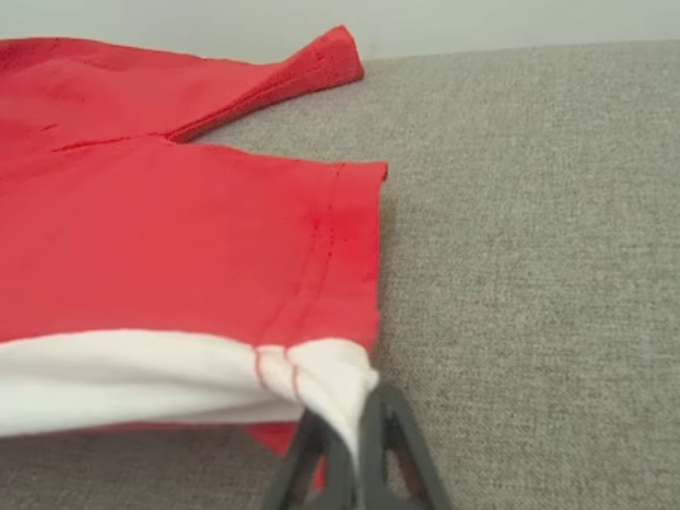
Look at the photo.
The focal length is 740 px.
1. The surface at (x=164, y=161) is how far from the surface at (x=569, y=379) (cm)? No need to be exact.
15 centimeters.
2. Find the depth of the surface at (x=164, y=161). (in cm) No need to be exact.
25 centimeters.
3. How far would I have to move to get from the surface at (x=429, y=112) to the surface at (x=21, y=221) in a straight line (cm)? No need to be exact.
14 centimeters.
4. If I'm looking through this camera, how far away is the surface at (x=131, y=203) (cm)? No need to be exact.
24 centimeters.
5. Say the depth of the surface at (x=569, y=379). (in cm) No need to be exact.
16 centimeters.
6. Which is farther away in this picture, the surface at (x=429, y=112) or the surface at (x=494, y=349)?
The surface at (x=429, y=112).
